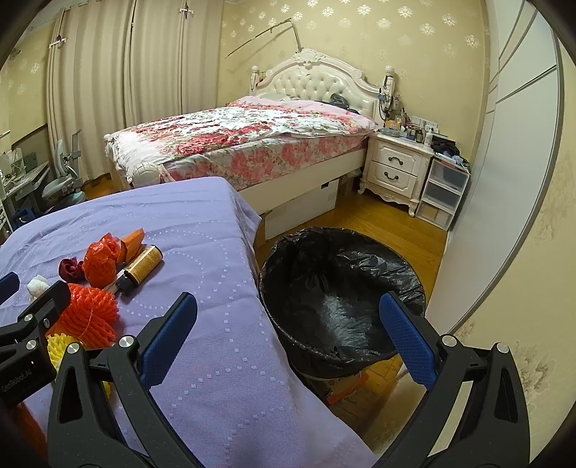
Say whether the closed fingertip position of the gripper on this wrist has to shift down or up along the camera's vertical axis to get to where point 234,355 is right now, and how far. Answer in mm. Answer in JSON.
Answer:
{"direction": "down", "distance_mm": 65}

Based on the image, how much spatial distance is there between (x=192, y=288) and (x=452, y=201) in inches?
71.05

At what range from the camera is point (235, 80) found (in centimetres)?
273.1

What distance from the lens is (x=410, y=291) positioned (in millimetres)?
321

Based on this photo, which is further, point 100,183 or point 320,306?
point 100,183

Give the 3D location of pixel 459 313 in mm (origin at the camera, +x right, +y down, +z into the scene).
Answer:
(435, 206, 413)

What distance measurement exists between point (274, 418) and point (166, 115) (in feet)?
10.50

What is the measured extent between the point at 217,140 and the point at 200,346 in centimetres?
76.4

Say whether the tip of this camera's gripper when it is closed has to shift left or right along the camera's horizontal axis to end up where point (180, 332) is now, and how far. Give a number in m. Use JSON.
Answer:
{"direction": "left", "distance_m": 0.051}

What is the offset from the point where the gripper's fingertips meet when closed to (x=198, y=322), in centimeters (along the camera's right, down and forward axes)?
(-8.4, 4.7, 5.1)

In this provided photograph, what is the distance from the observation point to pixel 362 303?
15.19 inches

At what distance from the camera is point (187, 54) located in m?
2.03

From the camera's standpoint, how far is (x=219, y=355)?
0.516ft

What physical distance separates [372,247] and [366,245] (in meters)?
0.01

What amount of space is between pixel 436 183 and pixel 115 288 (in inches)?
72.33

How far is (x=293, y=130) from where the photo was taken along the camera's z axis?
1.01 m

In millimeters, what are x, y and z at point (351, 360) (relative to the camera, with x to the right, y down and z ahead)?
(73, 148, 219)

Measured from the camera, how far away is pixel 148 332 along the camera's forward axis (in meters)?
0.07

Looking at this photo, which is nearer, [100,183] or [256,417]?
[256,417]

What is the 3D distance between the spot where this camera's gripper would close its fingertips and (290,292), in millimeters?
292

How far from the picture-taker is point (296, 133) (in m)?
1.01

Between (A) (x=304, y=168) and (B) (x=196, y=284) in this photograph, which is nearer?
(B) (x=196, y=284)

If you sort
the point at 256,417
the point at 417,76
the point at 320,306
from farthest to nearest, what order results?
the point at 417,76 → the point at 320,306 → the point at 256,417

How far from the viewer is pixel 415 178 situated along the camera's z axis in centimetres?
145.8

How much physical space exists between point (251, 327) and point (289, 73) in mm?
2700

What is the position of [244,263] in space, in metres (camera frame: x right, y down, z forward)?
(-0.051, 0.036, 0.250)

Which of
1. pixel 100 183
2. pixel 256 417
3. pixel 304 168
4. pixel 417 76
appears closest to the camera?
pixel 256 417
